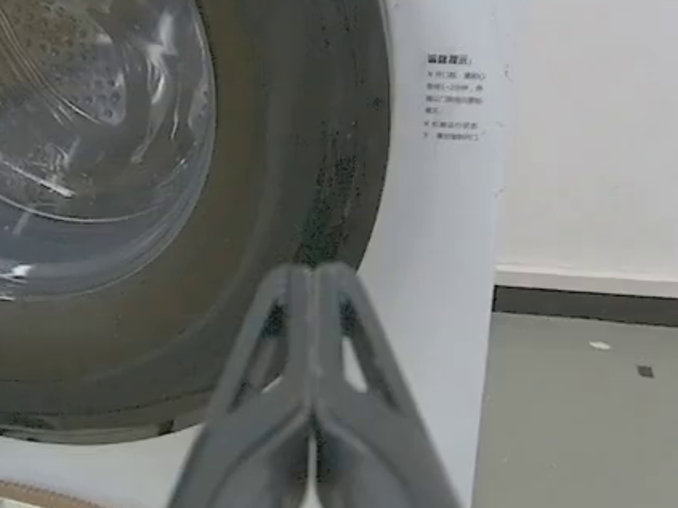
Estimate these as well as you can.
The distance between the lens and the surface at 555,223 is 1001 mm.
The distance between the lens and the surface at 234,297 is 455 mm.
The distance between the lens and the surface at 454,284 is 464 mm.
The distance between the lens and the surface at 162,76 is 470 mm.
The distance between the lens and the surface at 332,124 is 388 mm.
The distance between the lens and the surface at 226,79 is 408 mm.
